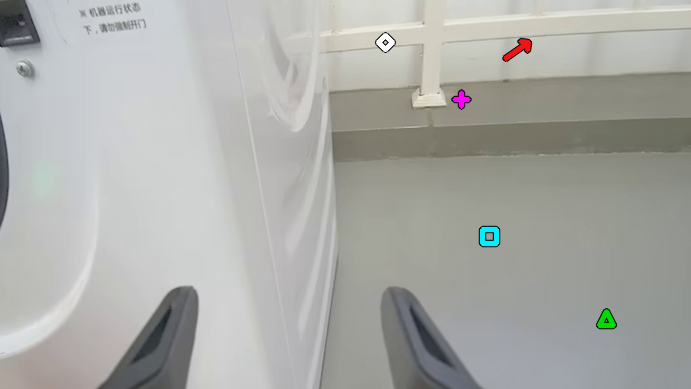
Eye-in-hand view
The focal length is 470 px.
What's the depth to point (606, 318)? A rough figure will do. 69cm
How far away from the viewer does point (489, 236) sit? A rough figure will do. 87cm
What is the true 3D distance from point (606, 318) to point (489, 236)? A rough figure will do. 24cm
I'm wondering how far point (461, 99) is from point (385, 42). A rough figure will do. 23cm
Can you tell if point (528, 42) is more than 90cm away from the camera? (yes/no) yes
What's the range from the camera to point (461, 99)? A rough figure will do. 121cm
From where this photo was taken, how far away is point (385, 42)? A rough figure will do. 115cm
